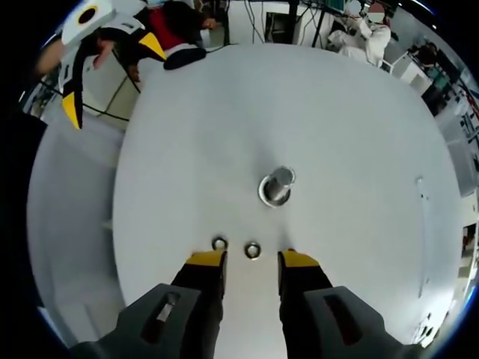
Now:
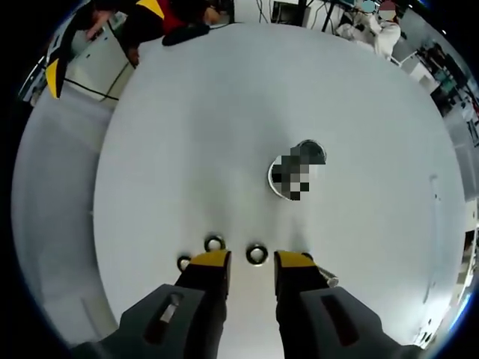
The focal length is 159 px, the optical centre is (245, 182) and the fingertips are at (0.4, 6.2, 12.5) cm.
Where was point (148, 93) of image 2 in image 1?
[156, 117]
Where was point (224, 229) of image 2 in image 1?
[226, 232]
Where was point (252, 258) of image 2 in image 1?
[249, 253]
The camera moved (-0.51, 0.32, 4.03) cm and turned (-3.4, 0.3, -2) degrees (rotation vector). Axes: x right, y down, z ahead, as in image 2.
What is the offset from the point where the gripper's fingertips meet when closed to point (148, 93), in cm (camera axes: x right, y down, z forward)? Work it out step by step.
Same point in image 1: (156, 117)
Lens distortion: too large to triangulate
Depth ≈ 17.8 cm
Right of the camera ≈ -14.5 cm
Down from the camera ≈ -13.5 cm
Offset = (right, down, depth) − fingertips = (-14.5, -13.5, 17.8) − (0.4, 6.2, 12.5) = (-14.9, -19.7, 5.3) cm
Between the fingers? no
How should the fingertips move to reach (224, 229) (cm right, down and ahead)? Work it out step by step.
Same point in image 1: (226, 232)
Lens distortion: small
With the camera's turn undone = (226, 232) rotated by (3.4, -0.3, 2) degrees = (224, 221)
Parallax in y = 221 − 229 = -8 px, too small to triangulate
Depth ≈ 13.3 cm
Right of the camera ≈ -1.8 cm
Down from the camera ≈ 4.1 cm
Offset = (right, down, depth) − fingertips = (-1.8, 4.1, 13.3) − (0.4, 6.2, 12.5) = (-2.2, -2.1, 0.8) cm
Between the fingers? no
